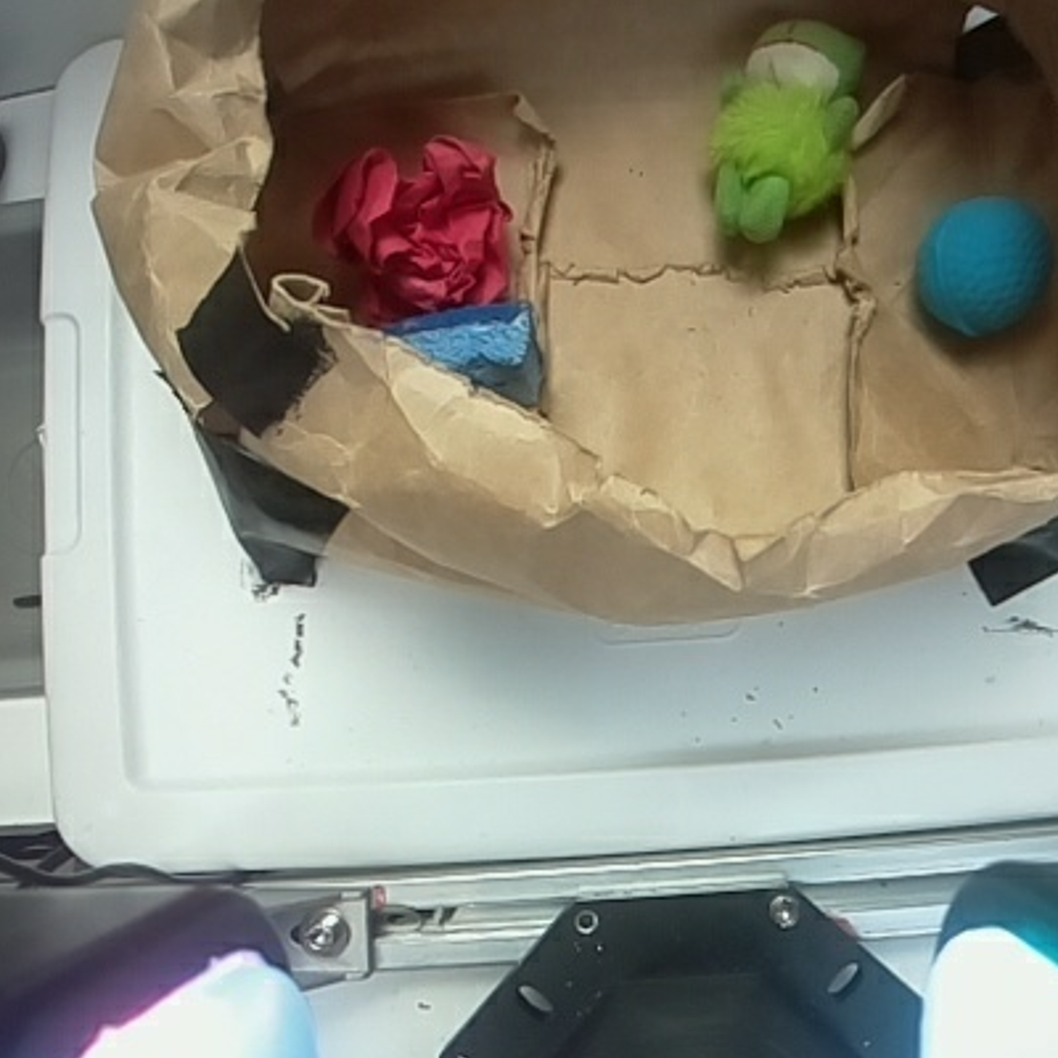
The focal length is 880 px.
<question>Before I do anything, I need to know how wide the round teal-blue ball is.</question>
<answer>About 4.0 cm</answer>
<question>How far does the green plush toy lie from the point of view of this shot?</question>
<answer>About 26.3 cm</answer>
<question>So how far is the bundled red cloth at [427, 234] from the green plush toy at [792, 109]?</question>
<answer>About 12.0 cm</answer>
